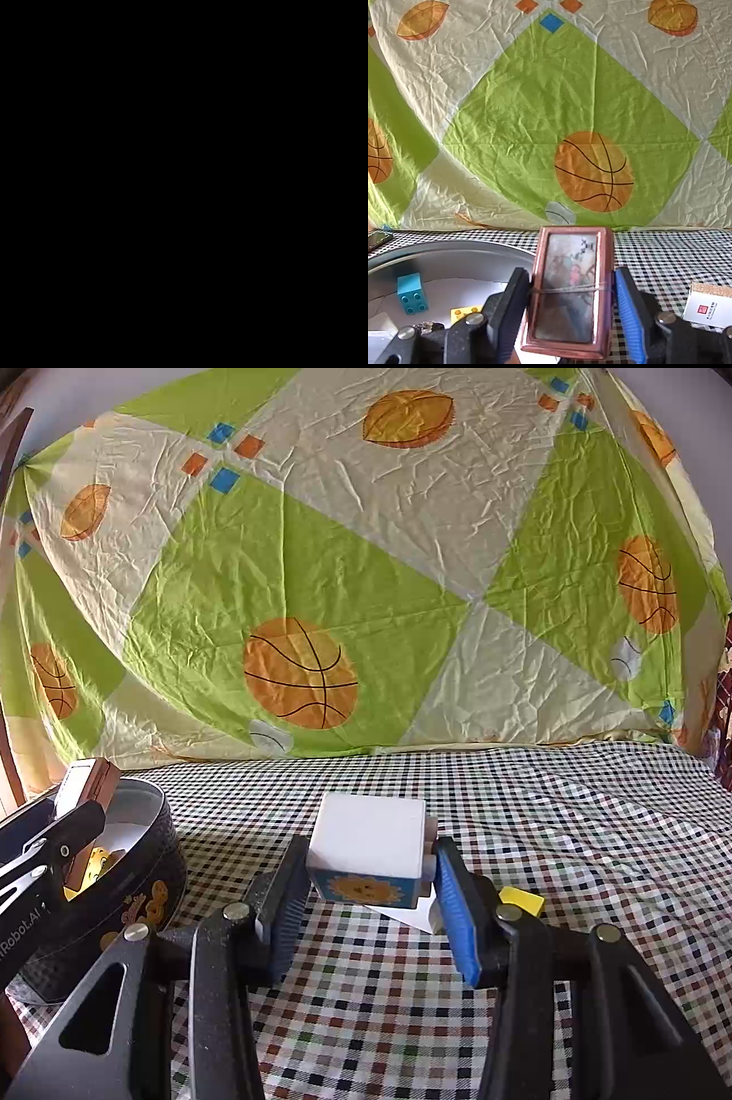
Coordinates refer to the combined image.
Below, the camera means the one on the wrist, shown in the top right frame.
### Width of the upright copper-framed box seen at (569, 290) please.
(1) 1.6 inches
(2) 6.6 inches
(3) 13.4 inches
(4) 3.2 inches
1

